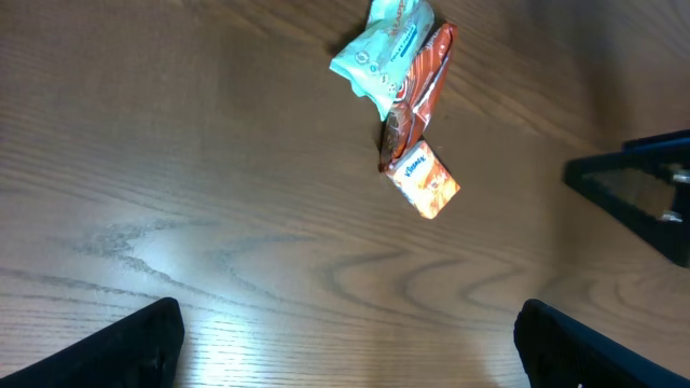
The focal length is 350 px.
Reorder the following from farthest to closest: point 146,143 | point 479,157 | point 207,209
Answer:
point 479,157 → point 207,209 → point 146,143

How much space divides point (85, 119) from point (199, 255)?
0.15 m

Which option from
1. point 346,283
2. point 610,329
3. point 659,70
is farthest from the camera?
point 610,329

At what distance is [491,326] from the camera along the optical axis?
48.0 centimetres

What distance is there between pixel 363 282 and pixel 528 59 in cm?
35.0

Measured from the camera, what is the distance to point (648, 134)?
0.55 meters

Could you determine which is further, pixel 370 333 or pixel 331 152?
pixel 370 333

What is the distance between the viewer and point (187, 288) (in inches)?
13.25

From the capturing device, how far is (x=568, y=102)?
47.8cm

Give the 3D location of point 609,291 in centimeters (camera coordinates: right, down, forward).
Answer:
(42.6, 15.7, 56.2)

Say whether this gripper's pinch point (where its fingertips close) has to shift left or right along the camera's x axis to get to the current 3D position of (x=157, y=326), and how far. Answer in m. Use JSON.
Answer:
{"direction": "left", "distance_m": 0.045}

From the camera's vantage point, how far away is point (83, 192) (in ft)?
0.97

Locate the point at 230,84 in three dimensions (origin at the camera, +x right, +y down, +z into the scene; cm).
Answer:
(-11.0, -10.3, 32.6)

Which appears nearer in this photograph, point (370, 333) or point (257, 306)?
point (257, 306)

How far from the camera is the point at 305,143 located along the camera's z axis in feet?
1.18

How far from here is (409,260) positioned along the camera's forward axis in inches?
16.54

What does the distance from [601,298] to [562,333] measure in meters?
0.62

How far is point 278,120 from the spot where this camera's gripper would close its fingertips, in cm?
28.1

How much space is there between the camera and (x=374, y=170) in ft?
1.28

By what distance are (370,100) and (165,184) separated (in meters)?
0.22

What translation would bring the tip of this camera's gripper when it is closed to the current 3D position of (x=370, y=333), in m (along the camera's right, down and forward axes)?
(0.028, 0.131, 0.320)

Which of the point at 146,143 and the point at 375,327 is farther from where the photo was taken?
the point at 375,327

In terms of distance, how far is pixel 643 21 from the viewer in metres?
0.51

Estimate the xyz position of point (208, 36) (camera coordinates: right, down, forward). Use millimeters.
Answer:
(-126, -144, 314)

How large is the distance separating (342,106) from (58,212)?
27.2 cm

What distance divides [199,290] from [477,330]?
14.05 inches

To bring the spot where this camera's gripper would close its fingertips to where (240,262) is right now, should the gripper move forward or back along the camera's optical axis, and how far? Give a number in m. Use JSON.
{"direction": "forward", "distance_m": 0.256}
